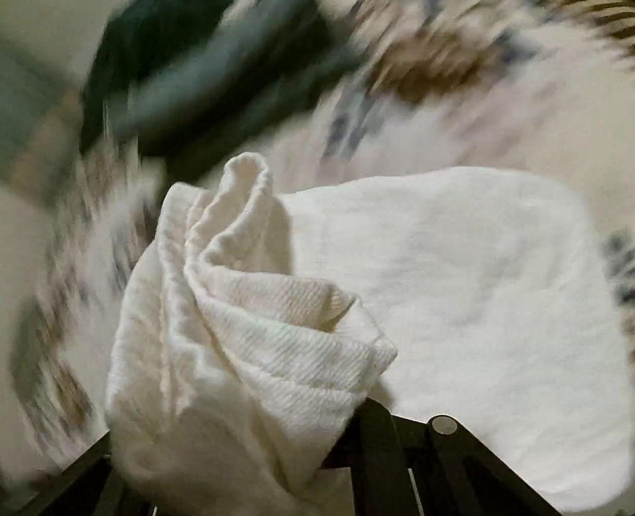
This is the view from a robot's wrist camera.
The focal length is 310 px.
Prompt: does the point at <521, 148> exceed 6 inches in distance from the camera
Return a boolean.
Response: true

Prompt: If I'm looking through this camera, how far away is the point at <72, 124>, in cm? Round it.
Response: Somewhere near 133 centimeters.

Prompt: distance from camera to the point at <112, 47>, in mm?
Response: It's roughly 808 millimeters from the lens.

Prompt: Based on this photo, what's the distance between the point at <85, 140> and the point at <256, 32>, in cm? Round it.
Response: roughly 129 centimeters

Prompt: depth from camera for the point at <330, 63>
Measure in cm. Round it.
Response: Approximately 31 centimeters.

